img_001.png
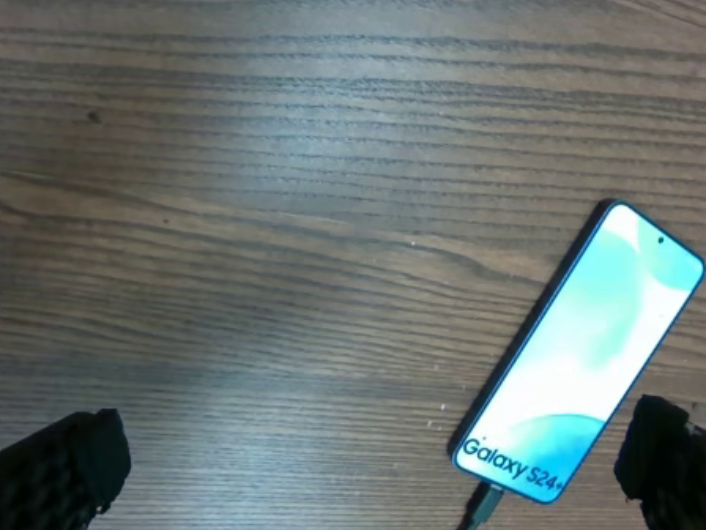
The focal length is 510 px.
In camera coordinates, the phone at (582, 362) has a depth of 26.2 centimeters.
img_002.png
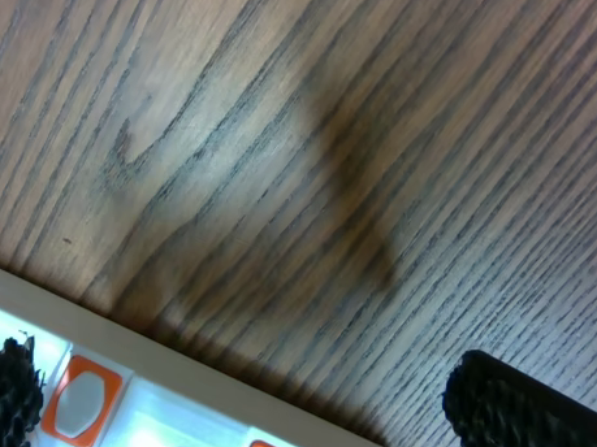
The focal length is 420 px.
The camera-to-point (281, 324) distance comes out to 12.8 centimeters.
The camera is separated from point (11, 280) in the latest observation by 12.0 centimeters.
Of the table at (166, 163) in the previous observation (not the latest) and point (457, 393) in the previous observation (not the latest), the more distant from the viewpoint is point (457, 393) in the previous observation (not the latest).
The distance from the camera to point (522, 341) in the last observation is 12.9 centimeters.
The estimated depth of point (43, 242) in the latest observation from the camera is 12.2 centimeters.
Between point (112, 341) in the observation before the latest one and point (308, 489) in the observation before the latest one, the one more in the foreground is point (112, 341) in the observation before the latest one.
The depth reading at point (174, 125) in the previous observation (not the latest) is 19.8 centimeters.
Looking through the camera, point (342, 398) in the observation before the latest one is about 24.5 centimeters away.
